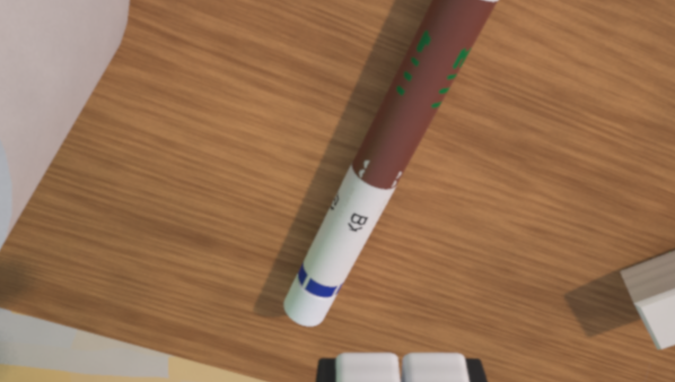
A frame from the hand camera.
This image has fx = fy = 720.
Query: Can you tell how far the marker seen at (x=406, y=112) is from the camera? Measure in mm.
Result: The depth is 176 mm.
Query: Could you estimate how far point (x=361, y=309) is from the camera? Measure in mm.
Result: 235 mm, roughly.
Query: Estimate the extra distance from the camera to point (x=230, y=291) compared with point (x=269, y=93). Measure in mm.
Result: Just about 43 mm.
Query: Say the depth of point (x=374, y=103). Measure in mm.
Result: Close to 189 mm.
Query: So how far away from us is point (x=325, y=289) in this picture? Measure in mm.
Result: I'd say 211 mm.
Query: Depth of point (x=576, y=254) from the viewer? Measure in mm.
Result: Point (x=576, y=254) sits about 220 mm away.
